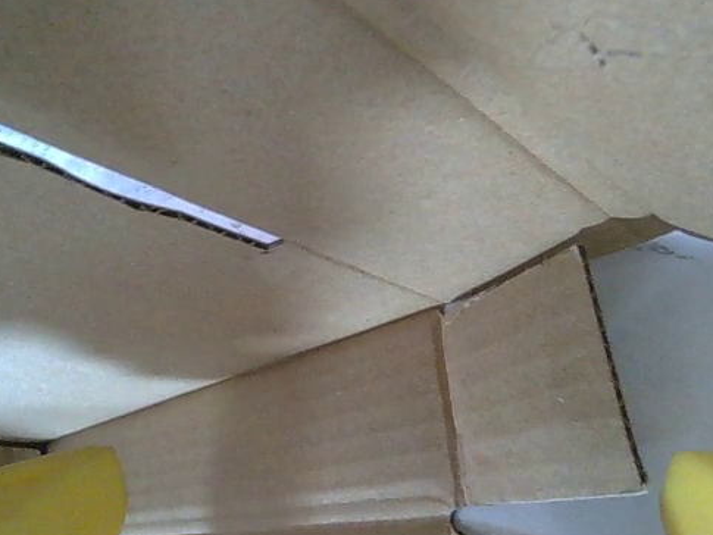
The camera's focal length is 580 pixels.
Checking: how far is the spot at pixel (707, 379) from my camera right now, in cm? I'd say 10 cm.
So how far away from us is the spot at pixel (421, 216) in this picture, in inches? The camera is 4 in from the spot at pixel (421, 216).
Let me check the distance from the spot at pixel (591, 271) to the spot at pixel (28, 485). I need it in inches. Just about 4 in.
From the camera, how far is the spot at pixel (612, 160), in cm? 9 cm, roughly.
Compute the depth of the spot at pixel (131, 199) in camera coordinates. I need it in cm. It's 10 cm away.
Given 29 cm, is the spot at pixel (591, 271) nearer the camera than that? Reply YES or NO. YES.
